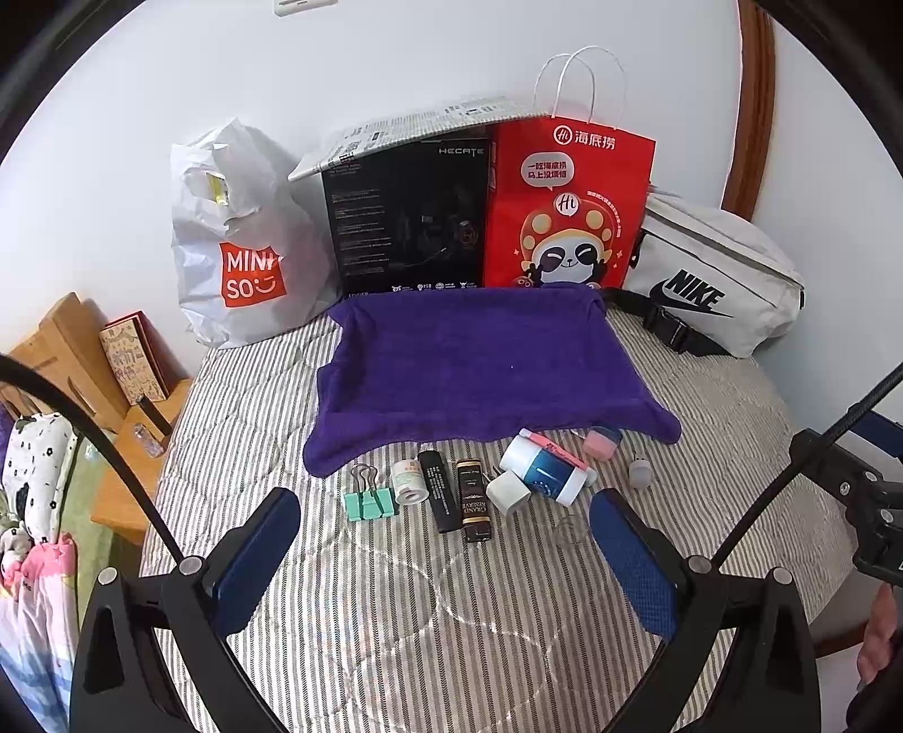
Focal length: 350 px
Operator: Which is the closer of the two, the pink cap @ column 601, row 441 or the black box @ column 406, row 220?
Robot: the pink cap
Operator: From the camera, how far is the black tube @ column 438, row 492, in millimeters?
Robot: 294 mm
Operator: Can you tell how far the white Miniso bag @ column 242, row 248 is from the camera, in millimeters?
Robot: 335 mm
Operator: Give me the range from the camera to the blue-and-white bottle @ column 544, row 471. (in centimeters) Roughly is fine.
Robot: 28 cm
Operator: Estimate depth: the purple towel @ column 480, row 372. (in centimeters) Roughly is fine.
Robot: 40 cm
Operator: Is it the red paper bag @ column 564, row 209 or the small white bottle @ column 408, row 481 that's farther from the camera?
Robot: the red paper bag
